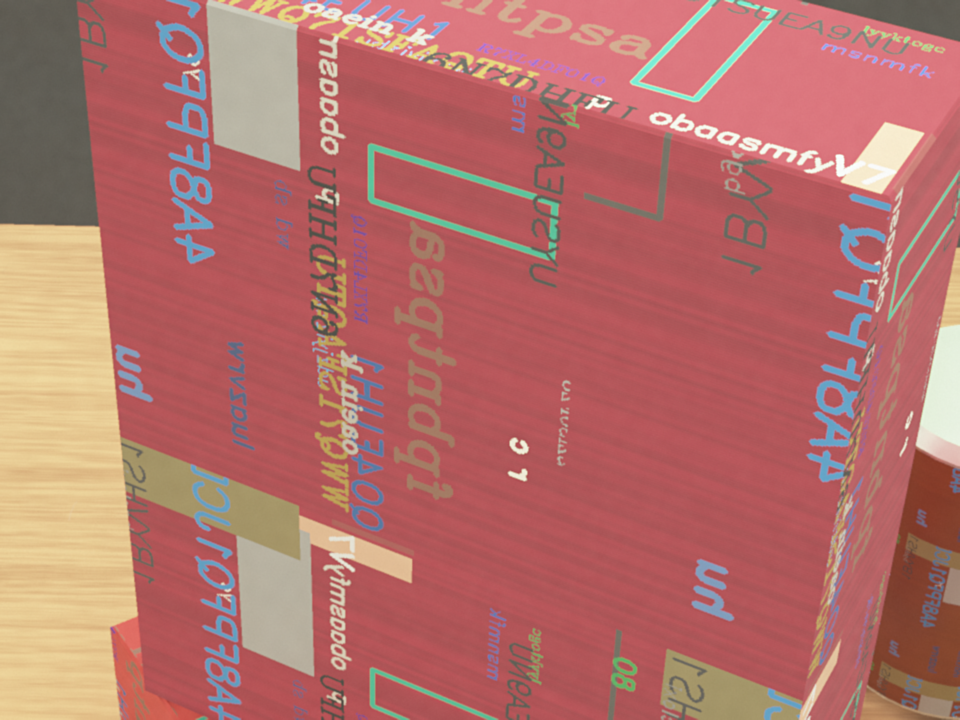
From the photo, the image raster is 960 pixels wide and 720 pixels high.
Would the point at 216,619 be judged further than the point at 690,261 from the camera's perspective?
Yes

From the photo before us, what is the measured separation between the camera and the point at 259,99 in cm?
40.4

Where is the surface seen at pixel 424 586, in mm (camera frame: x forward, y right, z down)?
(459, -12, 51)

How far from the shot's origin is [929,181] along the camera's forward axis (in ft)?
1.220

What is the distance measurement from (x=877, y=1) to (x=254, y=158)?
63.9 cm

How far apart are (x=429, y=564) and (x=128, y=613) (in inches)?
10.39

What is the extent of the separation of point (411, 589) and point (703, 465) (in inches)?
3.57

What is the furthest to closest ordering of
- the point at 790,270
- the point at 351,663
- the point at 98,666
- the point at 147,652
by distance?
the point at 98,666 → the point at 147,652 → the point at 351,663 → the point at 790,270

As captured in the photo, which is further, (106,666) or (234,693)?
(106,666)

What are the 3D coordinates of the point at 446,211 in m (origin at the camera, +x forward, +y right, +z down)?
(0.397, -0.006, -0.029)

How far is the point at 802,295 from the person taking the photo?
0.367 meters

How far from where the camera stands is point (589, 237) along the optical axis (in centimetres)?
38.3

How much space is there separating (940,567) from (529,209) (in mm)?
286

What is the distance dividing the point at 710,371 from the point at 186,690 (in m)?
0.200

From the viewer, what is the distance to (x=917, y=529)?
0.622 metres

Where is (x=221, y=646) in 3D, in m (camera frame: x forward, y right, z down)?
(0.507, -0.064, 0.071)

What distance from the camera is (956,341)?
64.3 centimetres

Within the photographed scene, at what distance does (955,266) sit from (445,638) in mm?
470

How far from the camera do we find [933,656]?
645 mm

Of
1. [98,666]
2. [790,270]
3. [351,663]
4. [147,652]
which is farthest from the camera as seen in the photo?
[98,666]

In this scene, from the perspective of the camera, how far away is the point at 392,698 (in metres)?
0.486

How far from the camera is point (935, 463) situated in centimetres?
60.5
